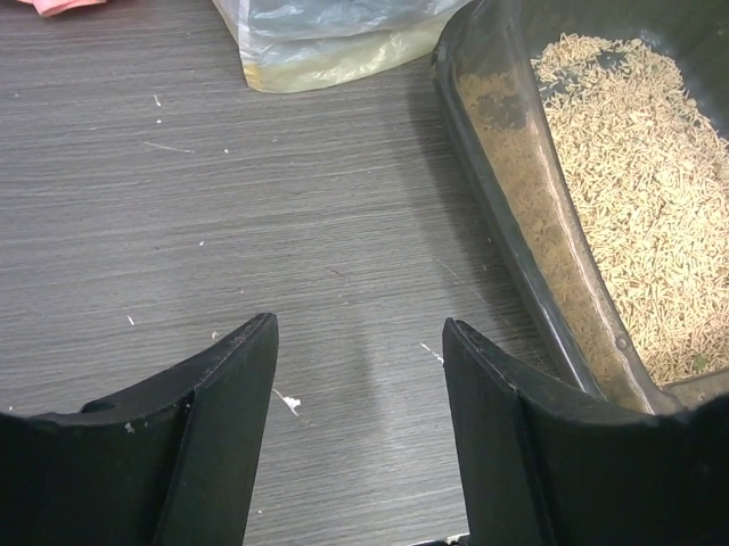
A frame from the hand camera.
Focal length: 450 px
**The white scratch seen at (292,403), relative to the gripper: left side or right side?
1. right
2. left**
2

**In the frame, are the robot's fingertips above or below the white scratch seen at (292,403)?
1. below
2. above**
2

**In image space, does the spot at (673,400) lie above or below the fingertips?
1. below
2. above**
1

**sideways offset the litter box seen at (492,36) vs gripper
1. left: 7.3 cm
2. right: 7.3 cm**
2

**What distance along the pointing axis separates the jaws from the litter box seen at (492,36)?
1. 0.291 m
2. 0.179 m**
2

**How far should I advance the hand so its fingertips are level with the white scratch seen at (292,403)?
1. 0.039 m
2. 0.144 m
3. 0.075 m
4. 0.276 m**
1

